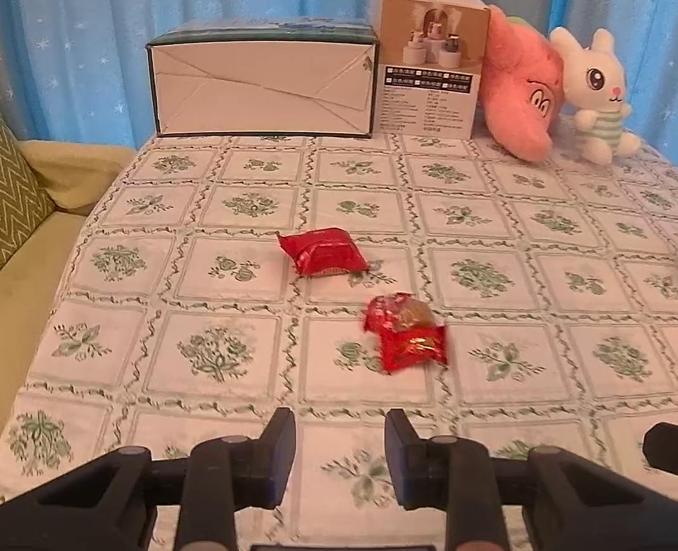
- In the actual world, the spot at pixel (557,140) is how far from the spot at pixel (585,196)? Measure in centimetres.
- 17.4cm
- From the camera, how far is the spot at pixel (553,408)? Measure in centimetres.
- 28.5cm
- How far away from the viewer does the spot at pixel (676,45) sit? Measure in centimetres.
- 66.0cm
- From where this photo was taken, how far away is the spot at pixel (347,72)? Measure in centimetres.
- 52.4cm
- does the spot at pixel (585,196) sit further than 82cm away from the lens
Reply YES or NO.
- NO
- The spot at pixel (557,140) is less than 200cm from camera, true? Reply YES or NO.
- YES
